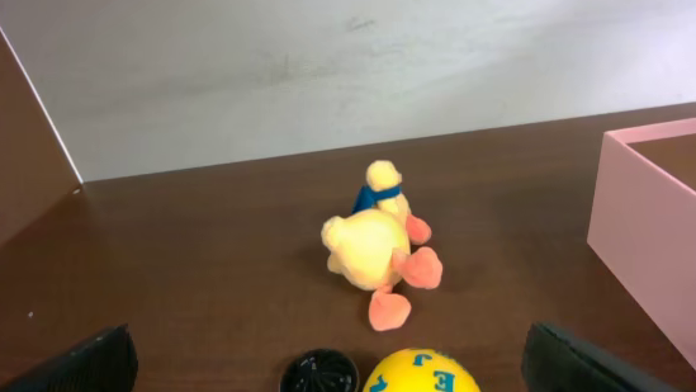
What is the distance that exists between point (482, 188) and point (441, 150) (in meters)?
0.119

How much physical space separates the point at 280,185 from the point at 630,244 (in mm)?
398

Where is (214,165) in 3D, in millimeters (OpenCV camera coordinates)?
(-219, -50, 667)

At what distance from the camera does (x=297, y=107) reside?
61.5 cm

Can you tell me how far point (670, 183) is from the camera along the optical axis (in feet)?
0.798

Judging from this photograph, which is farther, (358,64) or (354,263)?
(358,64)

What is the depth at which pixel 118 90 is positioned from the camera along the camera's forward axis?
62.4 cm

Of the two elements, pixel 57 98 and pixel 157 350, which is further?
pixel 57 98

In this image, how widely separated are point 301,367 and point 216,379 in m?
0.078

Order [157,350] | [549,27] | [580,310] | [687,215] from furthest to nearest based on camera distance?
[549,27] > [157,350] > [580,310] > [687,215]

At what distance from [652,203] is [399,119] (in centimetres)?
38.7

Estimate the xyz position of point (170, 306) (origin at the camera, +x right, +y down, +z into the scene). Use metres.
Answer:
(-0.168, 0.104, 0.380)

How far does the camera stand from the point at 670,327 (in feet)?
0.872

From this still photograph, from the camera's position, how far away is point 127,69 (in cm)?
60.6

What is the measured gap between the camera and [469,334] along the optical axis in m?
0.299

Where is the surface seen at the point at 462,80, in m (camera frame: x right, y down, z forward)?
(0.158, -0.161, 0.580)

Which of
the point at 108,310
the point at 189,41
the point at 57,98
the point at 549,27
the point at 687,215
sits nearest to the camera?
the point at 687,215

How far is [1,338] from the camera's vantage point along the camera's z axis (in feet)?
1.248

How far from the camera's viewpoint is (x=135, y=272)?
0.439 m

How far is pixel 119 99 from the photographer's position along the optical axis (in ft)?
2.068

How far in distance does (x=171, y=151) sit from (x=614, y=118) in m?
0.658

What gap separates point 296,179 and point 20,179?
0.423 metres

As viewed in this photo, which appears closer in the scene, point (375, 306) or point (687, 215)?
point (687, 215)
